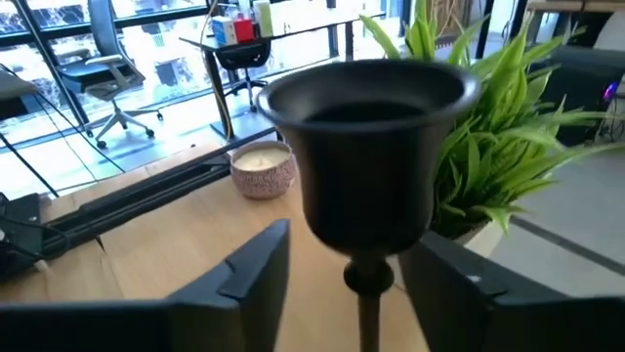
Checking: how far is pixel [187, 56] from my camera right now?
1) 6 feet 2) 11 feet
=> 2
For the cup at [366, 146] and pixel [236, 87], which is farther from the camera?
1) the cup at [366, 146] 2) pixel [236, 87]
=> 2
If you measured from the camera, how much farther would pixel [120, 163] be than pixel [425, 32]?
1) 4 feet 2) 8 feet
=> 2
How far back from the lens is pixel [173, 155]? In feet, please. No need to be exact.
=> 2 feet
